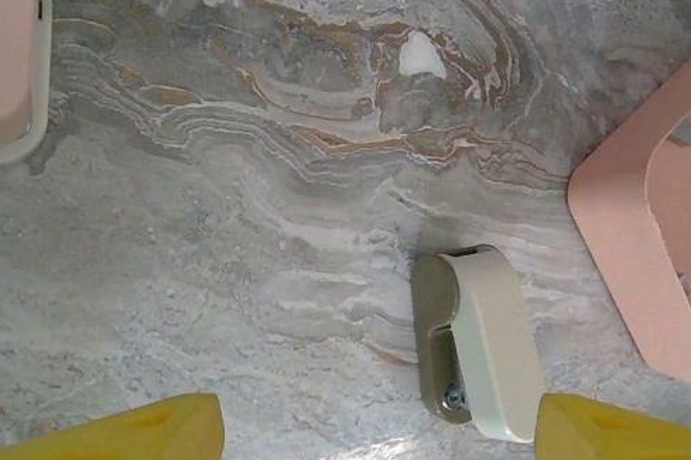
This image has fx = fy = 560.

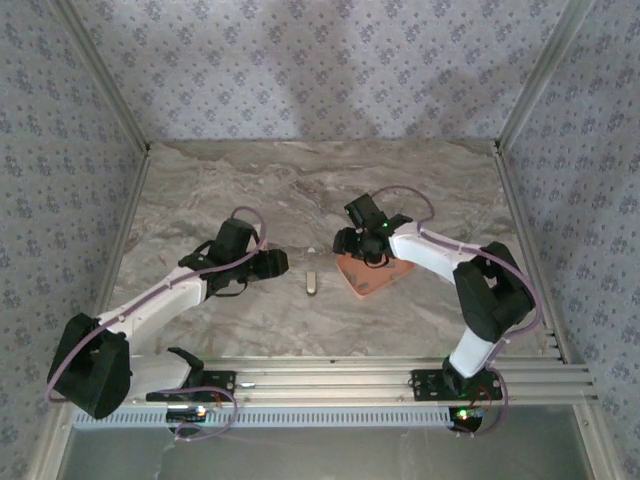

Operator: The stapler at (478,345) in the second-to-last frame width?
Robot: about 4.3 centimeters
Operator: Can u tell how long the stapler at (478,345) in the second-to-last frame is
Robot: about 6.3 centimeters
